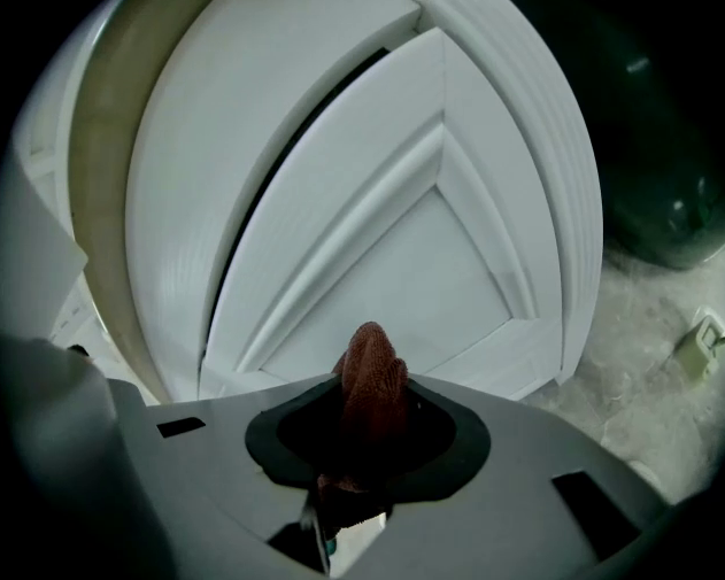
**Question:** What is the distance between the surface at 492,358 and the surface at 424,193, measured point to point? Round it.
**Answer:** 7 inches.

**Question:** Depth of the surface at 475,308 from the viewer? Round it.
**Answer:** 4 inches.

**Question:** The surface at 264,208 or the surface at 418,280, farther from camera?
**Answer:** The surface at 418,280.

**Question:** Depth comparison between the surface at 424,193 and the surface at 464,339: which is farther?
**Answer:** The surface at 464,339.

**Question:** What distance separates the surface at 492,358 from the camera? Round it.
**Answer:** 6 inches.

